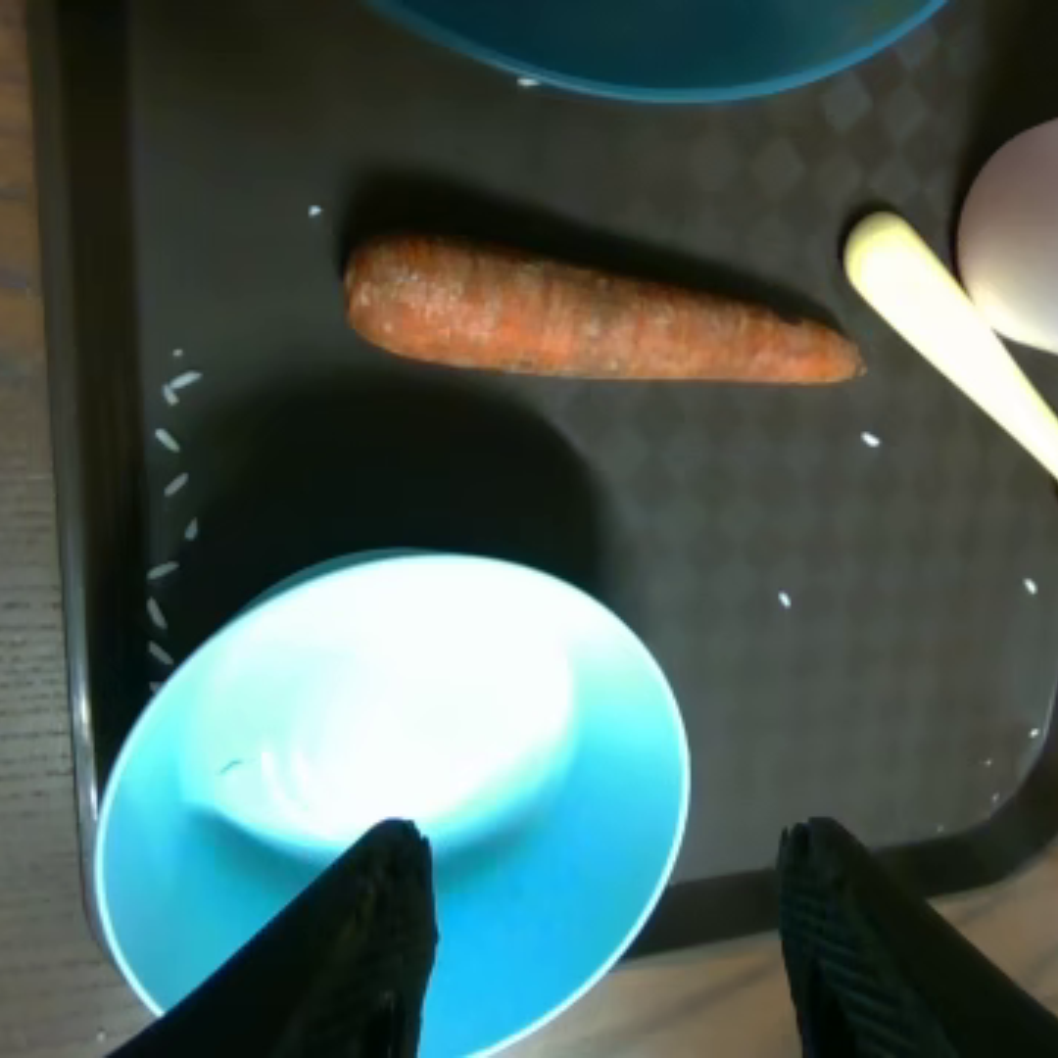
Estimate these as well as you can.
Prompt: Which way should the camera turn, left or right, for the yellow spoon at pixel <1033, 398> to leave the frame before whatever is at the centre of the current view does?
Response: left

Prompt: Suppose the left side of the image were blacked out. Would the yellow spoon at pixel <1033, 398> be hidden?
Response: no

